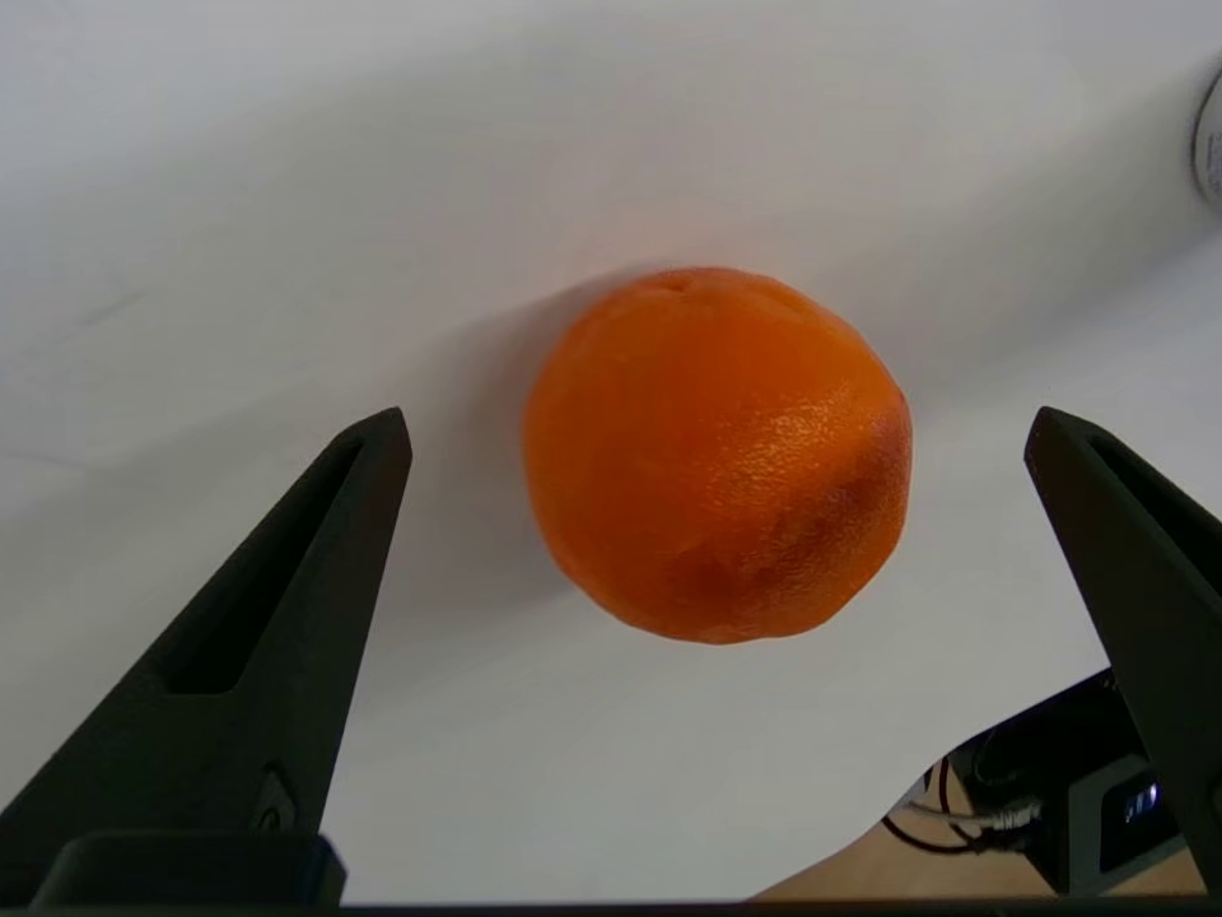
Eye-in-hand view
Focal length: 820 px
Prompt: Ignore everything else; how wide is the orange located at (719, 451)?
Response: 7.2 cm

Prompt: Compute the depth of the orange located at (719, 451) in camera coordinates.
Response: 13.3 cm

